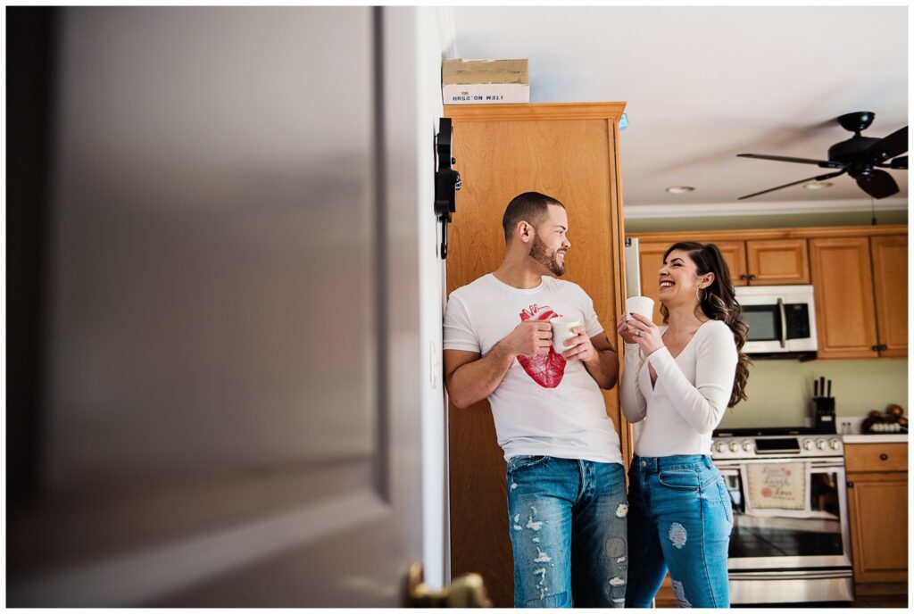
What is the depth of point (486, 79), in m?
2.08
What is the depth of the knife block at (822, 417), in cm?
453.5
